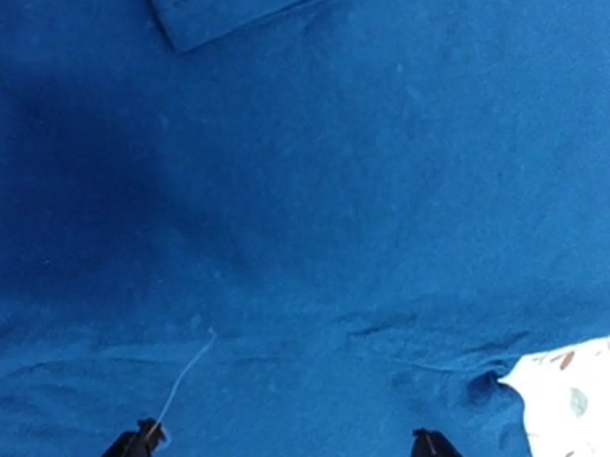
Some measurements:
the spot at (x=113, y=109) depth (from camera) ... 0.127 m
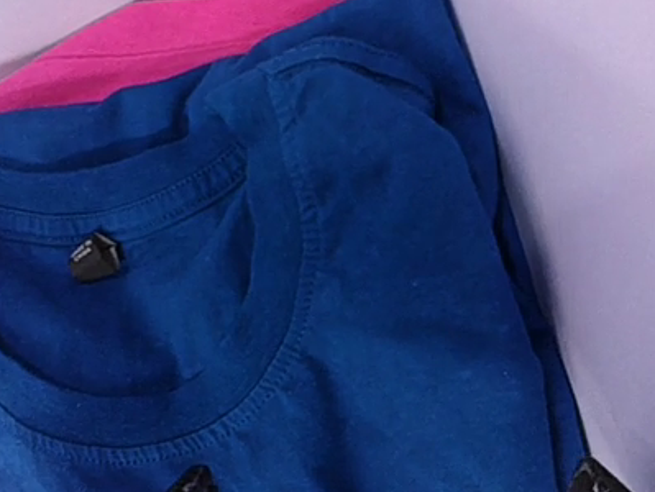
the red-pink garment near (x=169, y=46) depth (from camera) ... 0.200 m
